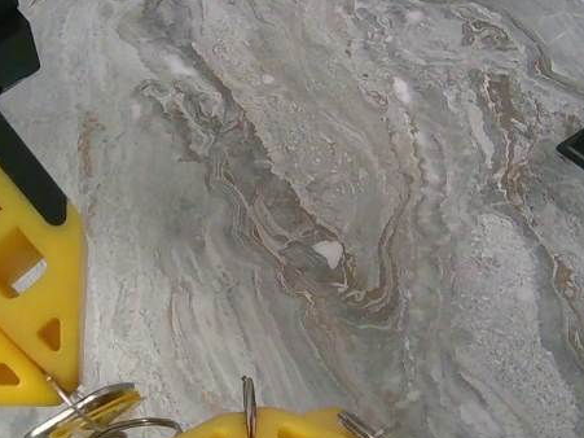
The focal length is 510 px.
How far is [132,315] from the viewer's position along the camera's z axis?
1.001 ft

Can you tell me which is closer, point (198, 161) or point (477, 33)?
point (198, 161)

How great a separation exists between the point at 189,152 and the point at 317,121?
10.7 centimetres

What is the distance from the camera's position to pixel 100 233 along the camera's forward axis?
0.338 metres

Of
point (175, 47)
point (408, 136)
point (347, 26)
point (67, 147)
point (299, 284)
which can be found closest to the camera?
point (299, 284)

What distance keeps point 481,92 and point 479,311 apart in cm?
21.1

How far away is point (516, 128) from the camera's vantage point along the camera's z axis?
16.80 inches

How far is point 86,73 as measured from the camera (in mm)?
435

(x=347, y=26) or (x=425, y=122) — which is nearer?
(x=425, y=122)

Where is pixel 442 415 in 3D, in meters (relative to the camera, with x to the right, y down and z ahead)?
(0.084, 0.110, 0.285)

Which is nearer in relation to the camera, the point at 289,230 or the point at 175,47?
the point at 289,230

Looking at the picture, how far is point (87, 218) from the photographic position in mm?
345

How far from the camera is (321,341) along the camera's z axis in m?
0.305

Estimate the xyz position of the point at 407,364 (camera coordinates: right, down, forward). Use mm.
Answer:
(68, 86, 301)

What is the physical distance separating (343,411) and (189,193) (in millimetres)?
184

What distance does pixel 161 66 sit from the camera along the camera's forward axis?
1.461 ft

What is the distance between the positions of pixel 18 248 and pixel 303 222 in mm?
269

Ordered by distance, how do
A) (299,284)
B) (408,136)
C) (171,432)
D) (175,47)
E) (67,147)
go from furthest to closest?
(175,47)
(408,136)
(67,147)
(299,284)
(171,432)

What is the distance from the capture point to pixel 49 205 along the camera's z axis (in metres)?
0.094

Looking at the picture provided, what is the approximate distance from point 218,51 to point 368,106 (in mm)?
146

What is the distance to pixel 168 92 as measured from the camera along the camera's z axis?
1.397 feet

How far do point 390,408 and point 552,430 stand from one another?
89 millimetres

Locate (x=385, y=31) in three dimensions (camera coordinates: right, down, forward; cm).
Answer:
(8.7, -17.6, 49.4)
